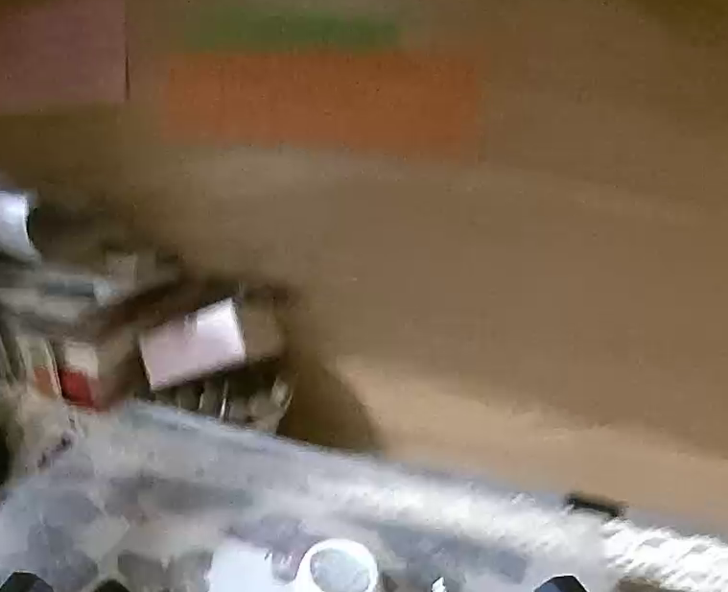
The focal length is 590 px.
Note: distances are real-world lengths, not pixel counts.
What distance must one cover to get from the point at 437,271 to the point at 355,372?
9.6 centimetres

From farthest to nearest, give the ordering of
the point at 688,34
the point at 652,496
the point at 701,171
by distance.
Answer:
the point at 652,496 > the point at 701,171 > the point at 688,34

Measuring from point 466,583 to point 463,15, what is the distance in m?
0.322

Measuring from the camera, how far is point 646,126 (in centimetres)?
31.4

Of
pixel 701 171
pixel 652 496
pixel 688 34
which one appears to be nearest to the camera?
pixel 688 34

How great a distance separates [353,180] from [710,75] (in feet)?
0.772

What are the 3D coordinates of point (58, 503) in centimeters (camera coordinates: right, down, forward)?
(-18.5, 12.0, 30.8)

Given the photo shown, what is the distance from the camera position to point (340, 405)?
0.427 metres

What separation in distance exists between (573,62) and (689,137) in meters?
0.080

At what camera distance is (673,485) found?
1.233 feet

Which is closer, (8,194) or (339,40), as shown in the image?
(8,194)

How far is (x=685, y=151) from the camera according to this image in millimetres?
311

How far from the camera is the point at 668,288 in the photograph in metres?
0.340

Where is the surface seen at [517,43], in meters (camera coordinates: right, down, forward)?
(0.091, -0.151, 0.319)

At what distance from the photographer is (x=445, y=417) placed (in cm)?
40.9

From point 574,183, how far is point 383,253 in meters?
0.130

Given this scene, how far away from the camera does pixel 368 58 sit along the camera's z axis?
345 mm

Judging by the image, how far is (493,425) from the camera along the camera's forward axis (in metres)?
0.401

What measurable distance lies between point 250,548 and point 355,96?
10.86 inches

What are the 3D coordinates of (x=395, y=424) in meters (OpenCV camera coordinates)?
(0.023, 0.092, 0.421)

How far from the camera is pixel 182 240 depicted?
0.417 metres

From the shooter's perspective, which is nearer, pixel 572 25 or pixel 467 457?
pixel 572 25
